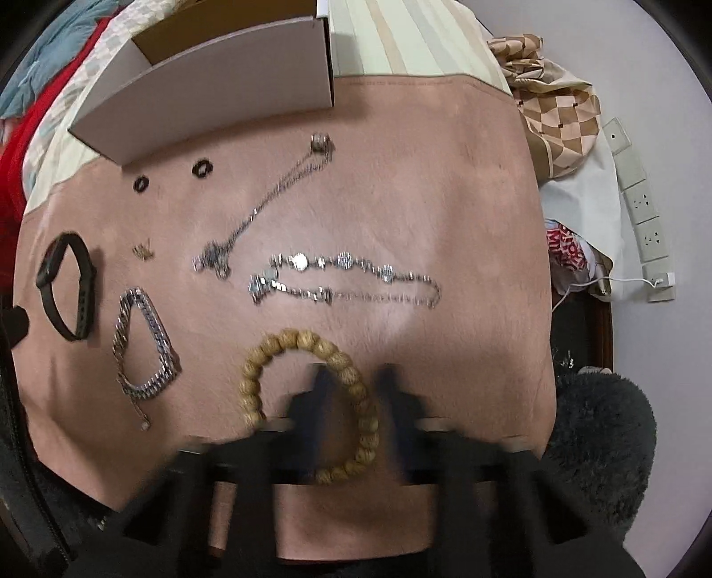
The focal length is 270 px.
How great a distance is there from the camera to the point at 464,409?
0.13m

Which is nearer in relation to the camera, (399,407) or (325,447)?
(399,407)

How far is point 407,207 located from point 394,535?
0.19 metres

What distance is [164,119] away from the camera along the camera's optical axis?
0.12 metres

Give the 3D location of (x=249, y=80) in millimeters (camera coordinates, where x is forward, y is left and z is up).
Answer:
(110, 60, 128)

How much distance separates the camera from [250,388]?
12.7cm

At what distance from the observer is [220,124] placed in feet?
0.46

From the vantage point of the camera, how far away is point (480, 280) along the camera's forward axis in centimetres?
13.3

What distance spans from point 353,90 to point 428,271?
0.13 metres

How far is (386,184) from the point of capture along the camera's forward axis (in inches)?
5.43

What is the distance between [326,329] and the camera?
0.13m

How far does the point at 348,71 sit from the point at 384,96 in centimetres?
3.9

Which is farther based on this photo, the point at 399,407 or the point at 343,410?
the point at 343,410

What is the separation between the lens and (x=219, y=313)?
0.13 meters

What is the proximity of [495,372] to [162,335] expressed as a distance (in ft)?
0.61

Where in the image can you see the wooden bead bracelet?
(307,400)

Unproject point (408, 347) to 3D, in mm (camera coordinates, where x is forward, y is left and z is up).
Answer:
(130, -26, -22)
